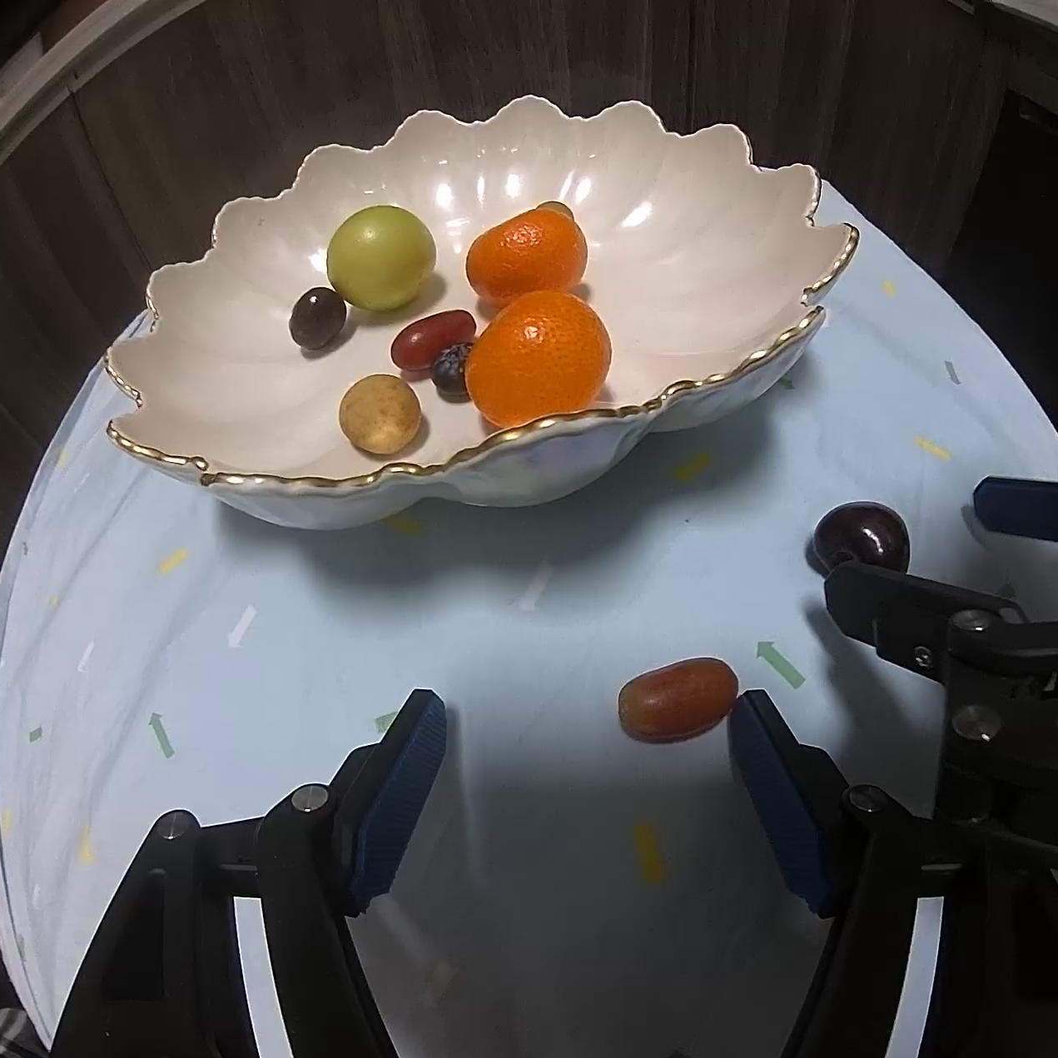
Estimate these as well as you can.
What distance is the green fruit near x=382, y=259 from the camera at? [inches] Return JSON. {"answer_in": 6.6}
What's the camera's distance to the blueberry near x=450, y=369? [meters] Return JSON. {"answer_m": 0.162}
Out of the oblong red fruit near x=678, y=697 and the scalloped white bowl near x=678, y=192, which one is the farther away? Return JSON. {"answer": "scalloped white bowl"}
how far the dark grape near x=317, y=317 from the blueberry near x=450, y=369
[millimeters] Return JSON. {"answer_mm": 76}
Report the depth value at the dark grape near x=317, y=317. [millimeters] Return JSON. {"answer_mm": 173}
